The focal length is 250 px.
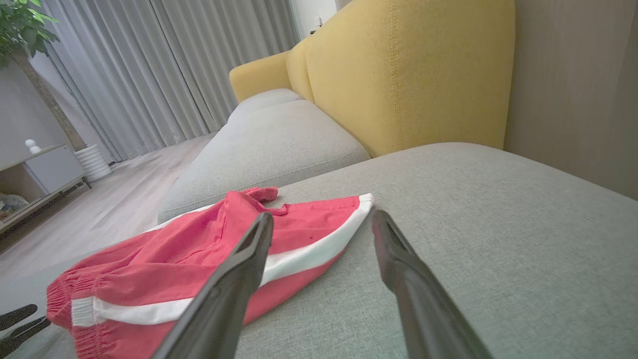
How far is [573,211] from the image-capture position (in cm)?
21.9

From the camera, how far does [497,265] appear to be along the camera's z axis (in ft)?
0.621

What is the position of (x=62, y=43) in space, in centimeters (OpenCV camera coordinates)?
(-295.1, -179.5, 261.2)

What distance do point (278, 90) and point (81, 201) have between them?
199.3cm

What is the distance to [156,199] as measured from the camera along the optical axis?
1.611m

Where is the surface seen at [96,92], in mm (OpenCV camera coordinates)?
(-2736, -1314, 2894)

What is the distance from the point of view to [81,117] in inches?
114.66

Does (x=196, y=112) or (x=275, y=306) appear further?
(x=196, y=112)

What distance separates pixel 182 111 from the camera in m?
3.180

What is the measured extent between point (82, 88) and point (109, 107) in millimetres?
338

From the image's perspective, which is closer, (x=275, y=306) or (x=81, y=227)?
(x=275, y=306)

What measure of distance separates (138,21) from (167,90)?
30.53 inches

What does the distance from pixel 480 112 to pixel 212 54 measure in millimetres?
3359

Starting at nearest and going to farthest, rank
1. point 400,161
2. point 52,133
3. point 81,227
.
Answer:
point 400,161 < point 81,227 < point 52,133

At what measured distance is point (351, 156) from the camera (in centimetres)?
58.4

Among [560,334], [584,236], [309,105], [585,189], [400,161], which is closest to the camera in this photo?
[560,334]

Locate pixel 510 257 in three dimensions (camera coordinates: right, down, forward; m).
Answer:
(0.152, 0.046, 0.192)

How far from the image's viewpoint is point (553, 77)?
0.466m

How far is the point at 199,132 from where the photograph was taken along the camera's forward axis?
332.9 cm

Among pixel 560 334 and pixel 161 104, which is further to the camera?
pixel 161 104

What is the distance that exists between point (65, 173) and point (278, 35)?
2.701 meters

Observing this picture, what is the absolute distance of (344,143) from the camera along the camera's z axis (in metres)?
0.619

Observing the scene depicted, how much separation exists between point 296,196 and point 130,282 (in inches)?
8.66
